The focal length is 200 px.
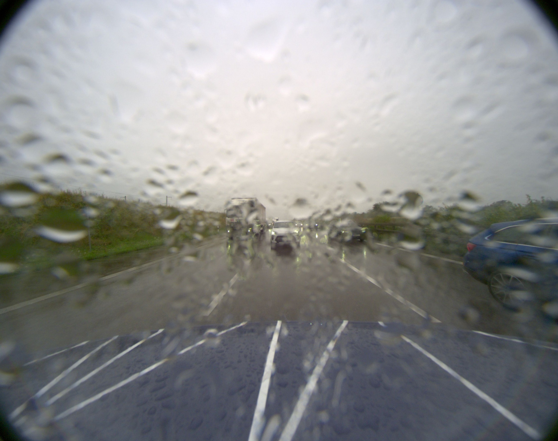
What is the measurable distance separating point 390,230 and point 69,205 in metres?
24.5

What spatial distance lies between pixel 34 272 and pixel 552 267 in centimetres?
1341

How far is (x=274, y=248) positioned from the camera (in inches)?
463

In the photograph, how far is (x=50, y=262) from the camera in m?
8.19

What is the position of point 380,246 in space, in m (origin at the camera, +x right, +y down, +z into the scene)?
(5.84, 1.41, 11.44)

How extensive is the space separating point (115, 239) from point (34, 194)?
573cm

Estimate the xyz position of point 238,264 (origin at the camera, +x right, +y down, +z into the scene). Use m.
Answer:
(-1.62, 1.64, 7.65)

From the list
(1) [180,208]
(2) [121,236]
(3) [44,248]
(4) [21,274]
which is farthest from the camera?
(1) [180,208]

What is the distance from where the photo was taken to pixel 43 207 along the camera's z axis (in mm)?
13006

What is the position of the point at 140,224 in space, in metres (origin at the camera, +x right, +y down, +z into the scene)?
(-13.93, 0.15, 19.63)

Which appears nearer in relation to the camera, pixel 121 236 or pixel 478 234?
pixel 478 234

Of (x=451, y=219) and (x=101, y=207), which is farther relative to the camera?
(x=101, y=207)

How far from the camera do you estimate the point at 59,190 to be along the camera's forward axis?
49.9ft

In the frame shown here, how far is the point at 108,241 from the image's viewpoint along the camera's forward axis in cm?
1419

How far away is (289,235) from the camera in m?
12.3

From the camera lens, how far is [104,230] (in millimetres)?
14800

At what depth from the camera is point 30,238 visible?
10.3 metres

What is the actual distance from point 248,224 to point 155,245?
23.6ft

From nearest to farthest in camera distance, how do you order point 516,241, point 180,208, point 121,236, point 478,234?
point 516,241, point 478,234, point 121,236, point 180,208

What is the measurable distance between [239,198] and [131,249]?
10.4m

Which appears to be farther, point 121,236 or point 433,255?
point 121,236

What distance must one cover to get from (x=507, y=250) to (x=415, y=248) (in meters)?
7.02

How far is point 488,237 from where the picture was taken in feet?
11.9
